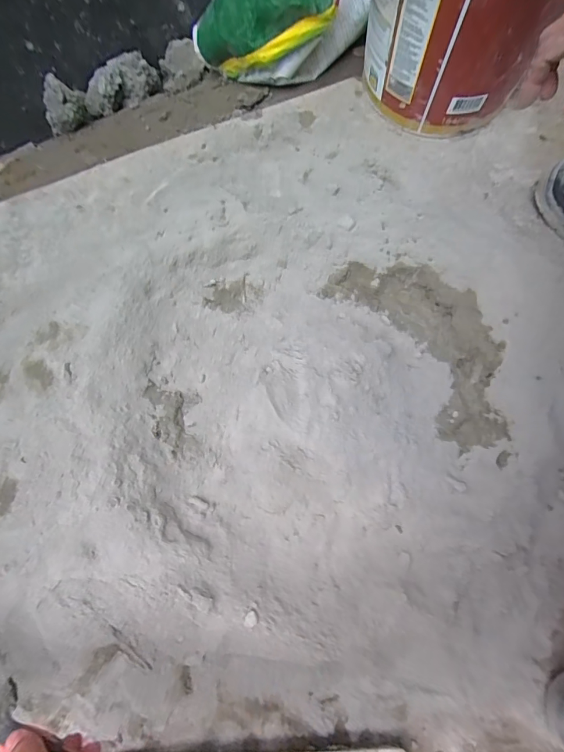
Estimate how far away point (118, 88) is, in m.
0.714
